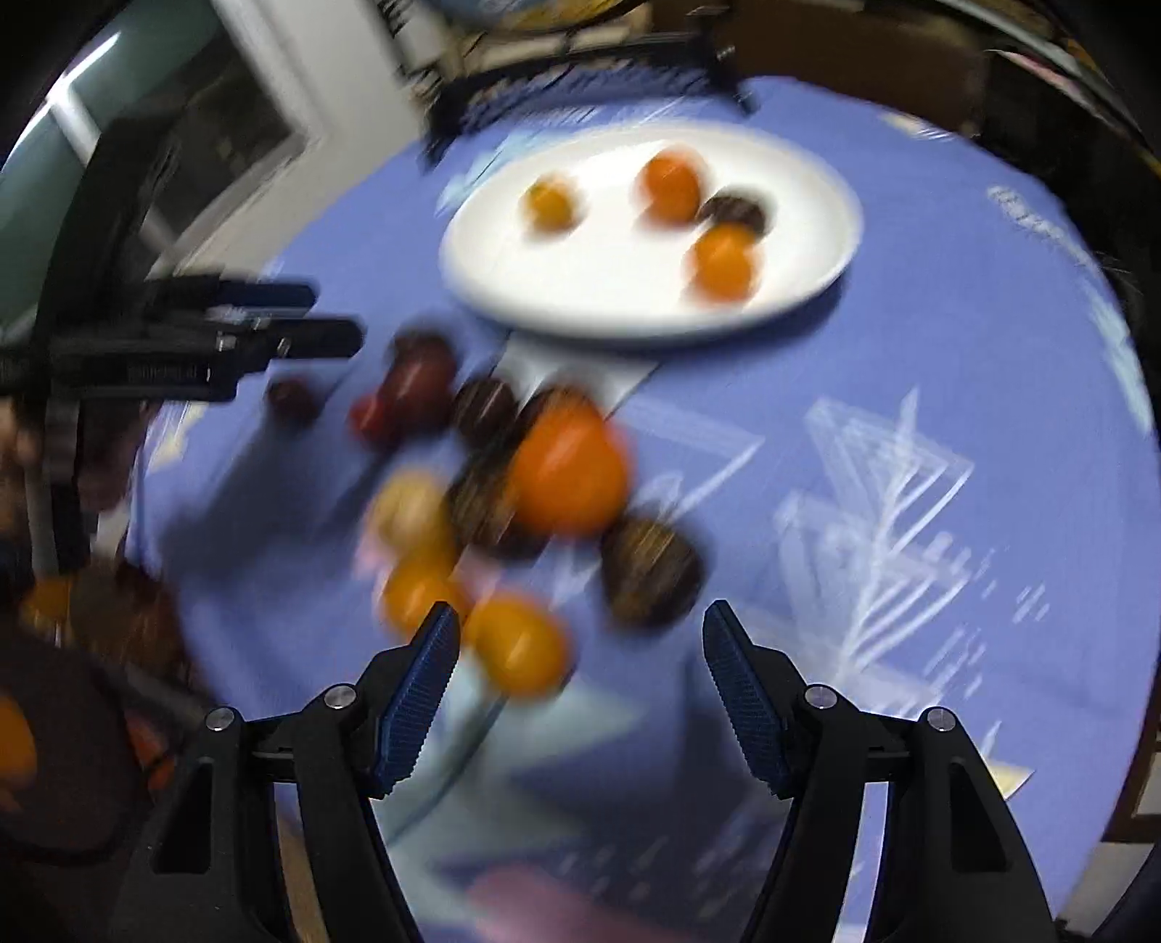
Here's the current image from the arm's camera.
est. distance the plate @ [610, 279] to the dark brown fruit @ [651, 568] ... 17.0 centimeters
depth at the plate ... 23.4 centimeters
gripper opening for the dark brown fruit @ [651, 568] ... 3.7 centimeters
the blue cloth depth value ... 15.9 centimeters
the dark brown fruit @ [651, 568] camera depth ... 15.0 centimeters
